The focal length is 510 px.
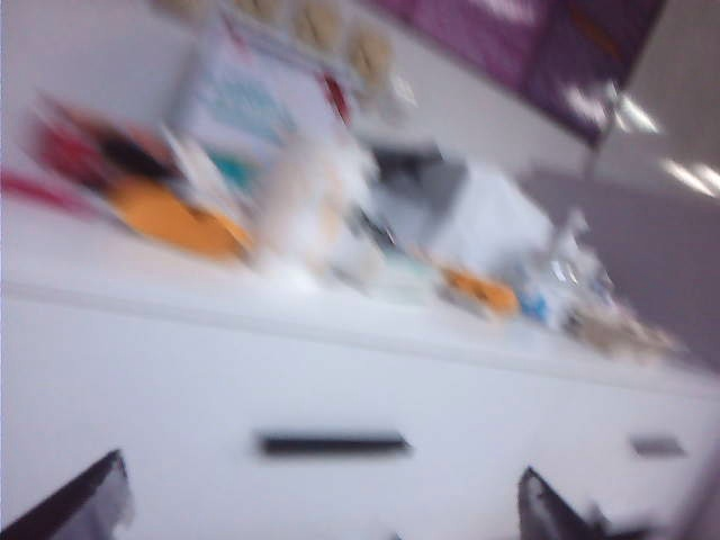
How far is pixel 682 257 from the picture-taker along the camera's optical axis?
993 millimetres

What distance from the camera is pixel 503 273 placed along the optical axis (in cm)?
75.9

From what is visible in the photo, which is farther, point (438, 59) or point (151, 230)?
point (438, 59)

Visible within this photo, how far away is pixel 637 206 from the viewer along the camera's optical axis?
1.077 m

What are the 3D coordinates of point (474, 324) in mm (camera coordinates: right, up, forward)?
(112, -57, 545)

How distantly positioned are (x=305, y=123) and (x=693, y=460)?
868 mm

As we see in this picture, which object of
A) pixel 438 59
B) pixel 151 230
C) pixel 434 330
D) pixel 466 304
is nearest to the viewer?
pixel 151 230

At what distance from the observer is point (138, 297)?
307 mm

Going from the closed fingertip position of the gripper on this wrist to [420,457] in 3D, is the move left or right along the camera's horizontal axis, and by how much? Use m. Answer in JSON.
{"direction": "right", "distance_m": 0.059}

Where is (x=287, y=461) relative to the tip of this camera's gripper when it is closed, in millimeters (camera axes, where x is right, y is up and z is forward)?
(-57, -117, 321)

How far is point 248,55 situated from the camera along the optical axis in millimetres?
743

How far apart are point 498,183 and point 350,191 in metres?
0.383

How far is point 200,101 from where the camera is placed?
73.2 centimetres

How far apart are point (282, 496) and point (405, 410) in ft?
0.418

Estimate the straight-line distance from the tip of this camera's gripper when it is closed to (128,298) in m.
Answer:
0.249

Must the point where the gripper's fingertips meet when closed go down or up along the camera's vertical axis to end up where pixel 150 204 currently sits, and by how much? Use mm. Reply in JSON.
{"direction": "up", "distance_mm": 87}

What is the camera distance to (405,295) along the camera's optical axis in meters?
0.537

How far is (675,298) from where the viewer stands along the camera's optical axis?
98.8 cm

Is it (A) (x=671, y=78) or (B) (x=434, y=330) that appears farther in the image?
(A) (x=671, y=78)

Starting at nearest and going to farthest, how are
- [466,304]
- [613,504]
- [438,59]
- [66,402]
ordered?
[66,402] < [466,304] < [613,504] < [438,59]

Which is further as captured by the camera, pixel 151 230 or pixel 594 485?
pixel 594 485

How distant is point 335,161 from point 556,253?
0.408 metres

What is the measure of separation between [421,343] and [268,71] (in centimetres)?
52.2

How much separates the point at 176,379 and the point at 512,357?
0.325m

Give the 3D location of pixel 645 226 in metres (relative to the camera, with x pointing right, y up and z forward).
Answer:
(0.566, 0.092, 1.055)

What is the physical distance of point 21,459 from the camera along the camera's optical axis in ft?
1.002

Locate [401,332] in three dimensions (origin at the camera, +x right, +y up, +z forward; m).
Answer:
(0.026, -0.051, 0.427)
